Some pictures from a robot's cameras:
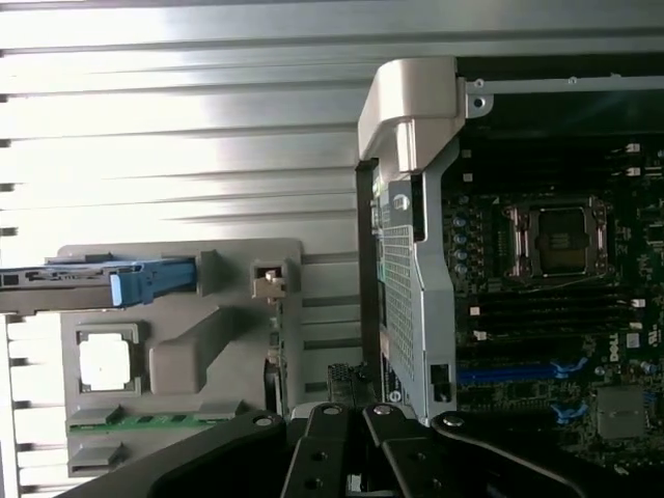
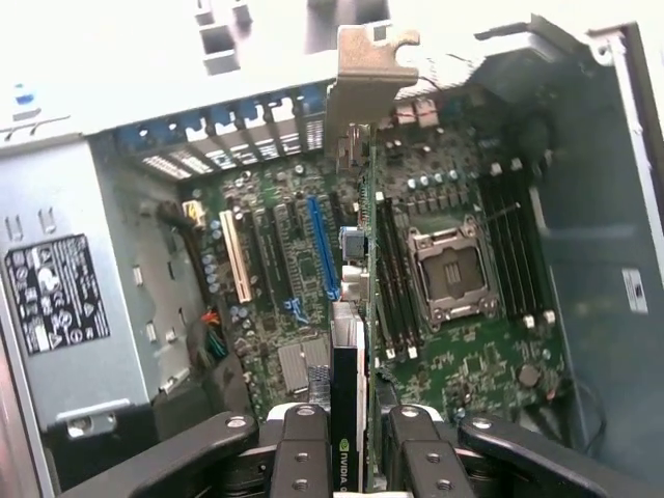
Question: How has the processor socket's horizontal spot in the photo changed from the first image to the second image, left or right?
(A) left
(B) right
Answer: (A)

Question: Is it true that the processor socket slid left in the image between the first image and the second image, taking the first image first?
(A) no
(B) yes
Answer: (B)

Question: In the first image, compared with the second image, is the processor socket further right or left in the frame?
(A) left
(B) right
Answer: (B)

